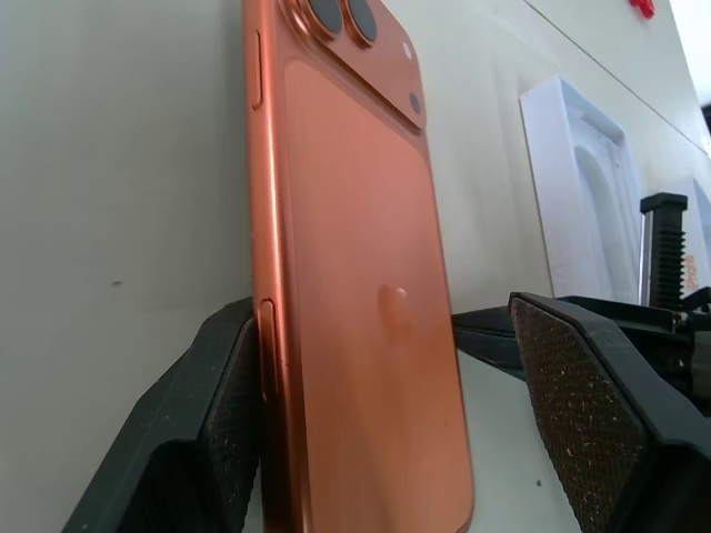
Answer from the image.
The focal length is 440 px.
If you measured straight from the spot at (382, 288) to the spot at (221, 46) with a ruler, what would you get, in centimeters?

Just about 7.4 centimeters.

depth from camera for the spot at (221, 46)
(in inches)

Depth: 4.3 inches.

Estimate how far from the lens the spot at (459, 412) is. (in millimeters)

141 millimeters, roughly.

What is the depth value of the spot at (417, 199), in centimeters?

Around 14.5 centimeters.

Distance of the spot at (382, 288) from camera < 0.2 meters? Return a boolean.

True

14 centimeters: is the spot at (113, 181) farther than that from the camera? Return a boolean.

False

